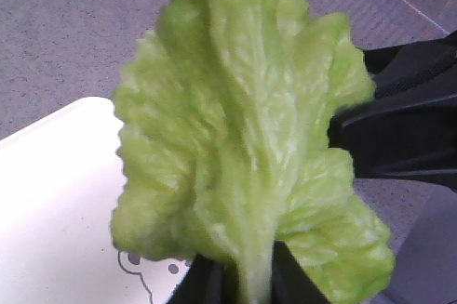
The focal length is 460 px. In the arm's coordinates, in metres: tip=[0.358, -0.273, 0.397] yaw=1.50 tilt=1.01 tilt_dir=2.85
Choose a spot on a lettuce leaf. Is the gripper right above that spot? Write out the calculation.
Lettuce leaf: pixel (229, 95)
Where the gripper would land: (239, 274)
Gap right in the image ≈ -0.013 m
Gap up in the image ≈ 0.037 m
Image right, in the arm's axes = (cos(yaw), sin(yaw)) = (cos(1.50), sin(1.50)) = (0.071, 0.997)
Image up, in the arm's axes = (-sin(yaw), cos(yaw)) = (-0.997, 0.071)
Move = gap right * image right + gap up * image up = -0.013 * (0.071, 0.997) + 0.037 * (-0.997, 0.071) = (-0.038, -0.010) m
New position = tip + move = (0.358, -0.273) + (-0.038, -0.010) = (0.320, -0.283) m
Length of the move = sqrt((-0.038)^2 + (-0.010)^2) = 0.039 m
Lined up (within 0.02 m)? 0.039 >= 0.02, so no
